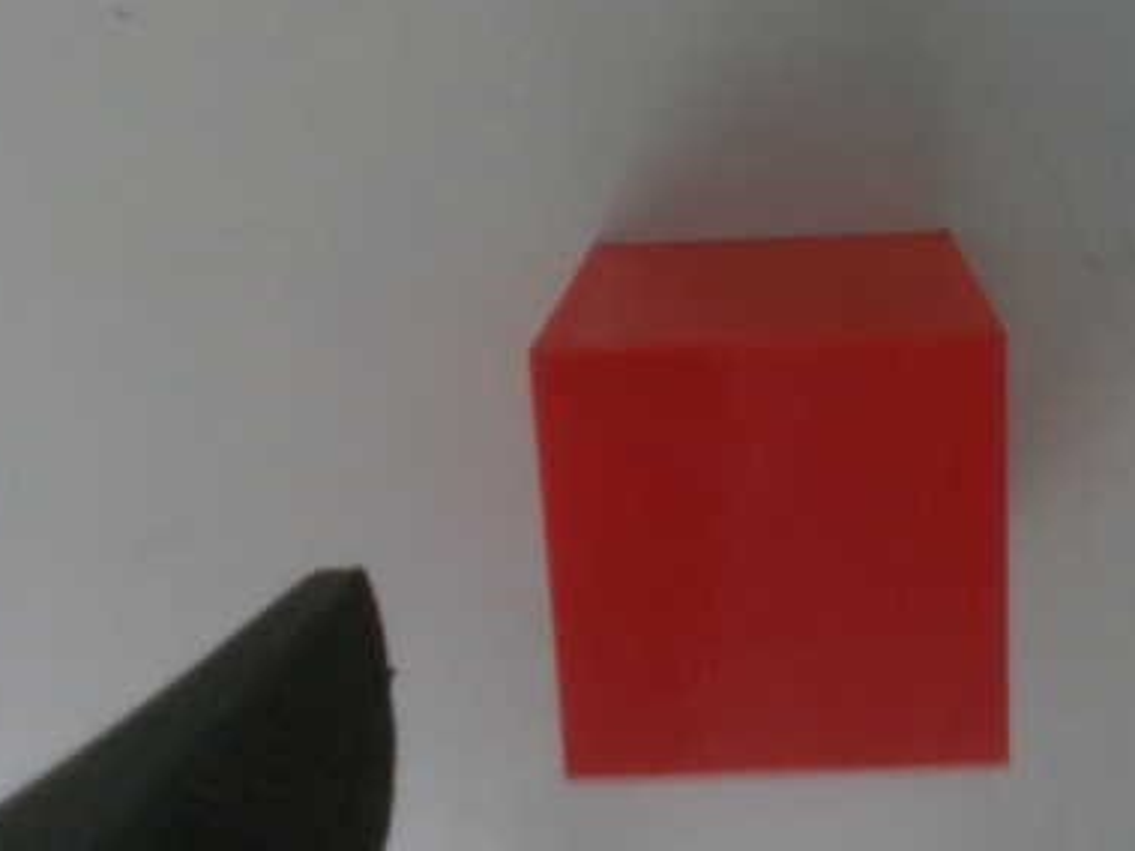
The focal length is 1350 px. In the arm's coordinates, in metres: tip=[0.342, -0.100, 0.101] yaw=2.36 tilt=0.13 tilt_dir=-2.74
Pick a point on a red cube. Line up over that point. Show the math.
Red cube: pixel (771, 507)
Where the gripper would land: (794, 544)
Error right in the image: about -0.003 m
Error up in the image: about 0.004 m
Image right, in the arm's axes = (cos(yaw), sin(yaw)) = (cos(2.36), sin(2.36)) = (-0.710, 0.704)
Image up, in the arm's axes = (-sin(yaw), cos(yaw)) = (-0.704, -0.710)
Move = error right * image right + error up * image up = -0.003 * (-0.710, 0.704) + 0.004 * (-0.704, -0.710) = (-0.001, -0.005) m
Target = tip + move = (0.342, -0.100) + (-0.001, -0.005) = (0.341, -0.105) m
Distance to move = sqrt((-0.001)^2 + (-0.005)^2) = 0.005 m
Lined up before the move (within 0.02 m)? 0.005 < 0.02, so yes
